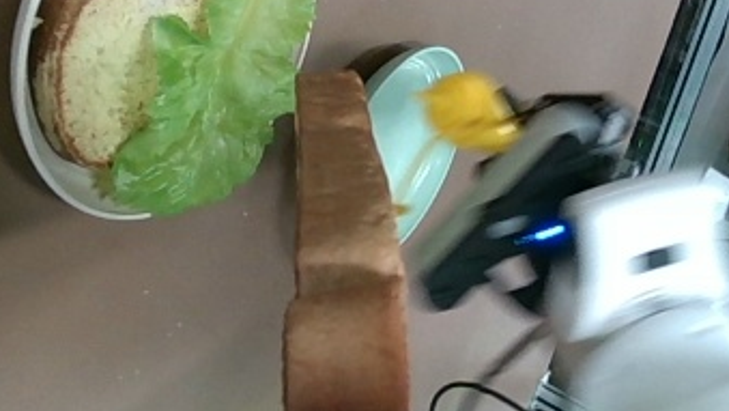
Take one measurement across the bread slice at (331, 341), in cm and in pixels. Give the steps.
Actual span ~ 1.8 cm
Edge pixels: (284, 341), (405, 341)
Span in pixels = 405 - 284 = 121 px
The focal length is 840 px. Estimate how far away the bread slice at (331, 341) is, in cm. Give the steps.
Depth = focal length * actual span / span in pixels = 840 * 1.8 / 121 = 12.5 cm
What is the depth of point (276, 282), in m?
0.66
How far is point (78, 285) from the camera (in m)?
0.47
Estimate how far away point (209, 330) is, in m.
0.60
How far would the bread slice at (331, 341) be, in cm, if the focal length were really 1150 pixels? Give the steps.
Depth = focal length * actual span / span in pixels = 1150 * 1.8 / 121 = 17.1 cm
